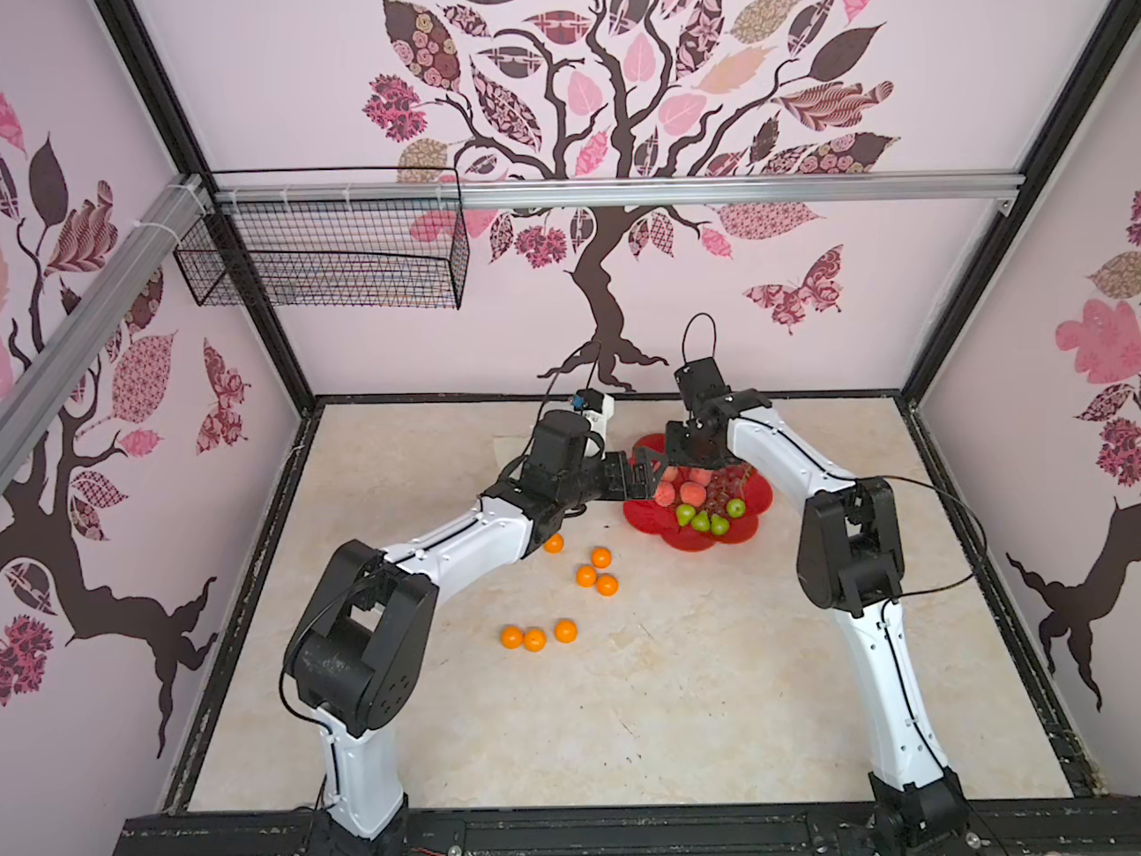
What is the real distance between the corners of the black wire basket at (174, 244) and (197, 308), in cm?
8.4
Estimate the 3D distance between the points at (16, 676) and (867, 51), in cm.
119.9
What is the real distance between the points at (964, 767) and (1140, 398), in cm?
50.8
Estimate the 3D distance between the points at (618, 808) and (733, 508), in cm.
47.3
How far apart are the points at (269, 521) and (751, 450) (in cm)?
83.5
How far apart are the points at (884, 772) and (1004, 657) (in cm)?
37.1
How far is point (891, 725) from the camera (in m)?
0.662
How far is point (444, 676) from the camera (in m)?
0.897
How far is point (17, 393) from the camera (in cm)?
62.0
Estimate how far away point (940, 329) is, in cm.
114.4
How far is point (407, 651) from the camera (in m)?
0.507
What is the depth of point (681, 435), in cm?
99.6
